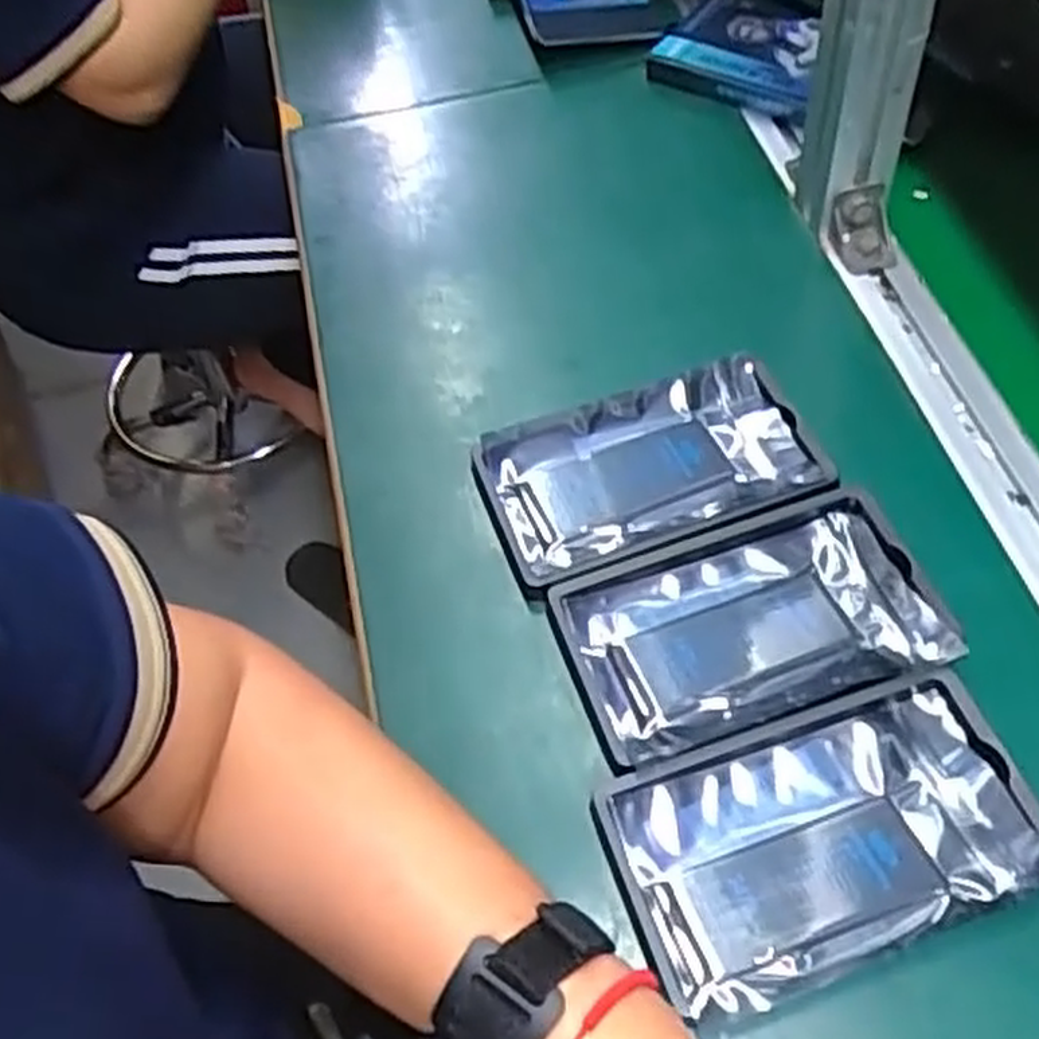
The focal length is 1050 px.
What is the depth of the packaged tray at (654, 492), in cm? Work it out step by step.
Endpoints: (492, 524), (791, 408)
True span: about 15.9 cm
Span in the image = sqrt((791 - 492)^2 + (524 - 408)^2) = 321 px
Depth = focal length * true span / span in the image = 1050 * 15.9 / 321 = 52.0 cm
